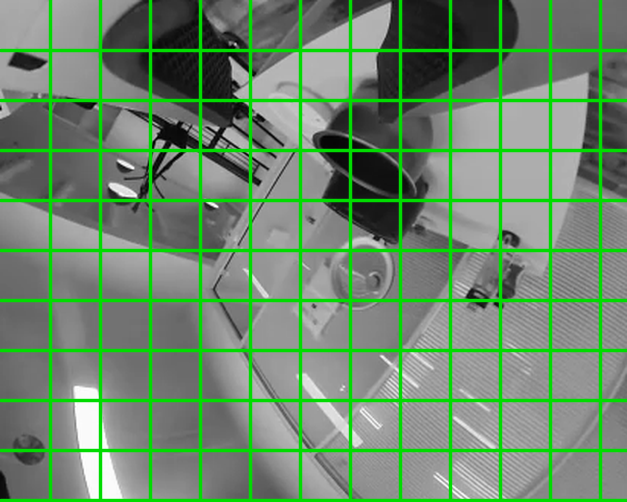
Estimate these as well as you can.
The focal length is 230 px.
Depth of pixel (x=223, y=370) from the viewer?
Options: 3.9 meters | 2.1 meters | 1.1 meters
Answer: 2.1 meters
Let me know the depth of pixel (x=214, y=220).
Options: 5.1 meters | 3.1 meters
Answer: 5.1 meters
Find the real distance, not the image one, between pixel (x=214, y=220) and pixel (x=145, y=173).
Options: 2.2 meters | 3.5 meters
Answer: 3.5 meters
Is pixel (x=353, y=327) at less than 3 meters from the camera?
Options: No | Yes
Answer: Yes
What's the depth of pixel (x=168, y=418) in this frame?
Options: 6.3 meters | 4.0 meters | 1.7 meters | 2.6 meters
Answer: 1.7 meters
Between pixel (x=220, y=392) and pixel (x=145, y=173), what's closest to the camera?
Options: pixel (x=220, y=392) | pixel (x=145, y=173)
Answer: pixel (x=145, y=173)
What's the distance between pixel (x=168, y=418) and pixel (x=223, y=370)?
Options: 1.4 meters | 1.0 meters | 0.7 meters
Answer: 0.7 meters
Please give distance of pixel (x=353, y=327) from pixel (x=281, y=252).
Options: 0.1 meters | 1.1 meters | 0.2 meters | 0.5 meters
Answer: 1.1 meters
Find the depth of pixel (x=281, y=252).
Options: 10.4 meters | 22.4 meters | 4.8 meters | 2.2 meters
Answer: 2.2 meters
